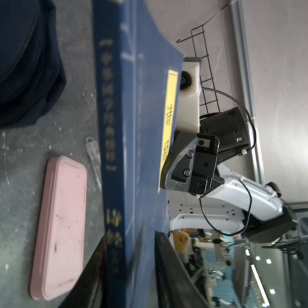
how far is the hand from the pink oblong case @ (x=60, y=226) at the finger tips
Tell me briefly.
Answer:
From the end effector fingertips to the pink oblong case @ (x=60, y=226) it is 235mm.
